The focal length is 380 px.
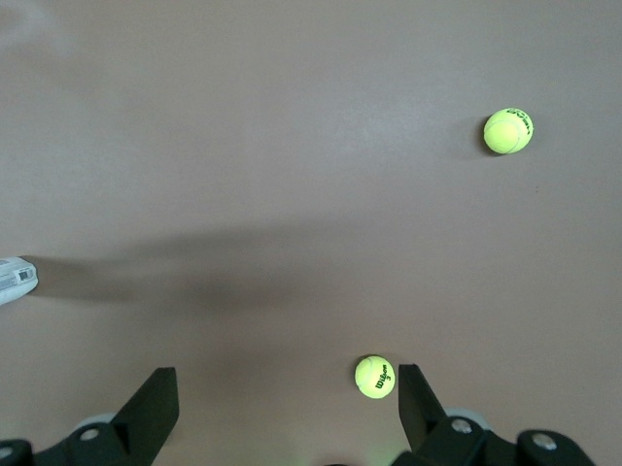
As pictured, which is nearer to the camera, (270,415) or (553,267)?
(553,267)

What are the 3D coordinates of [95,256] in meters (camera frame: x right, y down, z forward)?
(-0.390, 0.040, 0.668)

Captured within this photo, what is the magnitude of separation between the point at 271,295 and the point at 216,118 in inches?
12.38

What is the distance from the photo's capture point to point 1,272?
0.609 metres

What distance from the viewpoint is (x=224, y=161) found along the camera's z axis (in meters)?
0.628

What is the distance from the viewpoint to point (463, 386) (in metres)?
0.681

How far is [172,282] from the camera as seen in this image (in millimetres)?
671

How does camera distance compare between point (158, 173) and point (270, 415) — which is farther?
point (270, 415)

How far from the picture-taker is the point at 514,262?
636 millimetres

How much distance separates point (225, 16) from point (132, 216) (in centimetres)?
36.4

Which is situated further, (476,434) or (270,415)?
(270,415)

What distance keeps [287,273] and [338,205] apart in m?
0.148

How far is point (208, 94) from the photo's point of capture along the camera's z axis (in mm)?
609

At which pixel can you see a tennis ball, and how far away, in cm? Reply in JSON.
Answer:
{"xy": [374, 376], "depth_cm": 62.3}

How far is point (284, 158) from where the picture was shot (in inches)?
24.49

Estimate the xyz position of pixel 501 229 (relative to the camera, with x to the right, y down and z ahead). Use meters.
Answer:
(0.316, -0.008, 0.627)

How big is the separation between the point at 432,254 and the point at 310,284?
0.216 m

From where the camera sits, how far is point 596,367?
662mm
